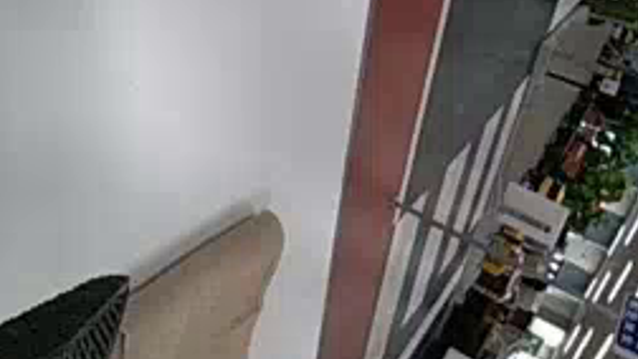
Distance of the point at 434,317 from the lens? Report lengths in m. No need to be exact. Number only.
7.81

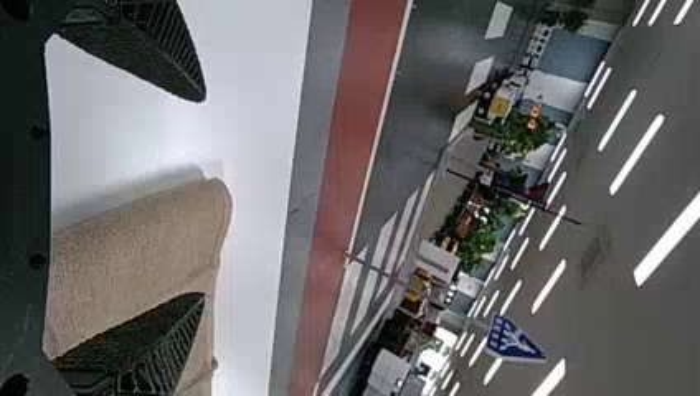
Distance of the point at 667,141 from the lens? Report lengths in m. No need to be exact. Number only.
4.43

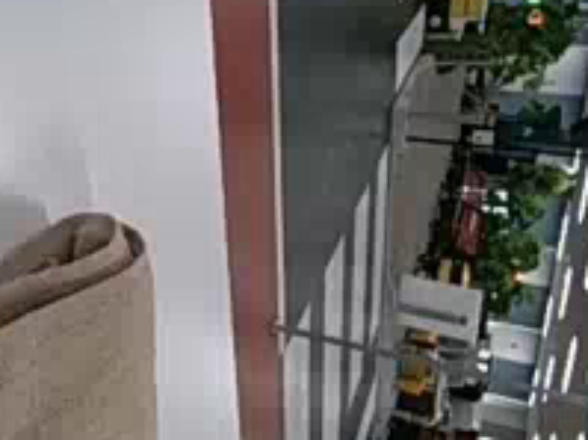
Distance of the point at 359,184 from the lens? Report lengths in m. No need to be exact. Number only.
5.76

